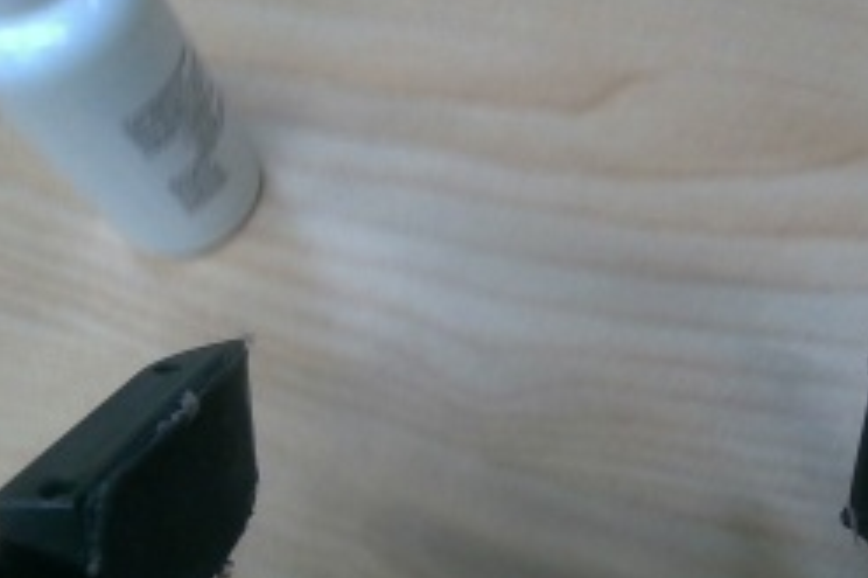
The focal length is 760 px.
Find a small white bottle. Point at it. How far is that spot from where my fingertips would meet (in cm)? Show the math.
Where the fingertips would meet: at (538, 394), depth ≈ 11.2 cm
Small white bottle: at (99, 89), depth ≈ 10.7 cm
Forward = object depth - fingertip depth = 10.7 - 11.2 = -0.5 cm
Right of the fingertips ≈ -6.2 cm
Down from the fingertips ≈ -4.3 cm
Distance = √(forward² + right² + down²) = √((-0.5)² + (-6.2)² + (-4.3)²) = 7.6 cm
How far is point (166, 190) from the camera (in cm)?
12.9
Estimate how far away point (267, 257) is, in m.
0.145
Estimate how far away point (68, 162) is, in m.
0.120
